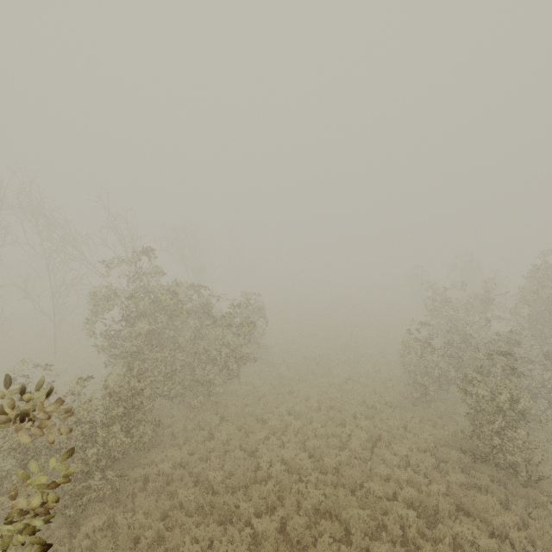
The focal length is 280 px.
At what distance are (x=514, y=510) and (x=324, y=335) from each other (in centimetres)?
1636

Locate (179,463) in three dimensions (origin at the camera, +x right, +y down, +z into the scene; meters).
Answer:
(-3.65, 7.12, 10.47)

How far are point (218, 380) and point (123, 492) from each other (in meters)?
5.32

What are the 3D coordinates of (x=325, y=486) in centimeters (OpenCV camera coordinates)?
(172, 730, 959)

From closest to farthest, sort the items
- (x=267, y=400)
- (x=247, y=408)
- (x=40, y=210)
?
(x=247, y=408), (x=267, y=400), (x=40, y=210)

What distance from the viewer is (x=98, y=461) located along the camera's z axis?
8711 mm

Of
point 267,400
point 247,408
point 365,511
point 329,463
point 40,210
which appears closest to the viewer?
point 365,511

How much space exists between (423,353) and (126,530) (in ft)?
46.2

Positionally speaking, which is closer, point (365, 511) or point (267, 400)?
point (365, 511)

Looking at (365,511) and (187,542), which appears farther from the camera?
(365,511)

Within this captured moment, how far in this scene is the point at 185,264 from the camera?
27172 mm

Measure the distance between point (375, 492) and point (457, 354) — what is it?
7.33 metres

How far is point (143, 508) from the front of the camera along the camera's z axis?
8227mm

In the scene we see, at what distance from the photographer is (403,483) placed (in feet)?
31.5

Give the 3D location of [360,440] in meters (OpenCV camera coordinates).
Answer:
(3.54, 6.84, 11.48)

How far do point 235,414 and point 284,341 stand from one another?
35.9 feet

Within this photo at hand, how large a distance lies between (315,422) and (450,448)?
535 cm

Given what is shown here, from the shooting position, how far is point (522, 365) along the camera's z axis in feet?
40.6

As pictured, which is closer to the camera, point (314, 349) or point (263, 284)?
point (314, 349)

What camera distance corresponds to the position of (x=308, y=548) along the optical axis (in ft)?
25.0

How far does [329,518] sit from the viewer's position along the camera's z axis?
8430 mm

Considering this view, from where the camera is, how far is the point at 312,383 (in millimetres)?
16047
